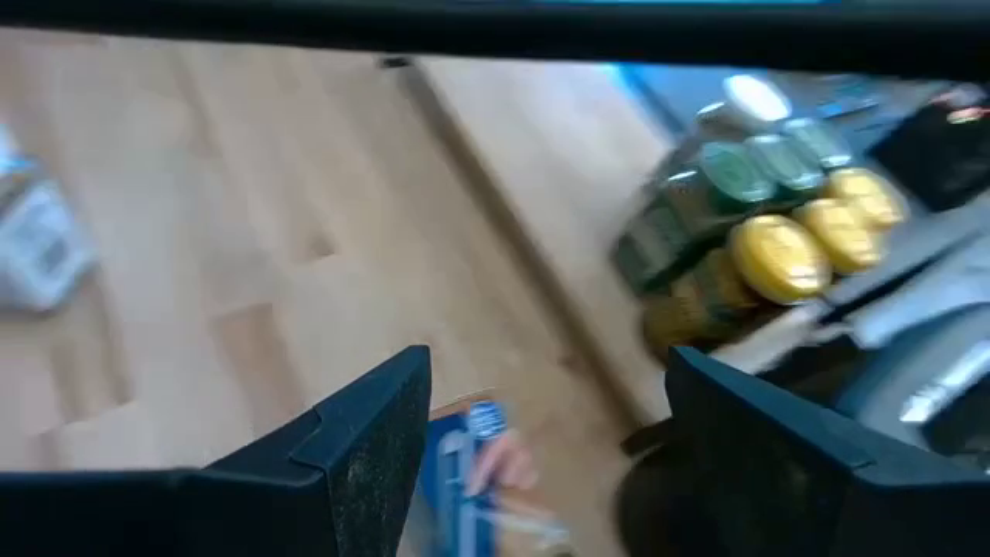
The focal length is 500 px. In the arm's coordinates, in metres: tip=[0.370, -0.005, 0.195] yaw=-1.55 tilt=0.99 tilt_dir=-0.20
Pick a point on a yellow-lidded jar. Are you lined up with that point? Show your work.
Yellow-lidded jar: pixel (829, 218)
Where the gripper would land if lowered straight down: (424, 497)
Offset right in the picture ≈ 0.207 m
Offset up in the picture ≈ 0.147 m
Picture right, in the arm's axes = (cos(yaw), sin(yaw)) = (cos(-1.55), sin(-1.55)) = (0.021, -1.000)
Picture up, in the arm's axes = (-sin(yaw), cos(yaw)) = (1.000, 0.021)
Move = offset right * picture right + offset up * picture up = 0.207 * (0.021, -1.000) + 0.147 * (1.000, 0.021) = (0.151, -0.204) m
Target = tip + move = (0.370, -0.005) + (0.151, -0.204) = (0.521, -0.209) m
Distance to move = sqrt(0.151^2 + (-0.204)^2) = 0.254 m
Lined up (within 0.02 m)? 0.254 >= 0.02, so no
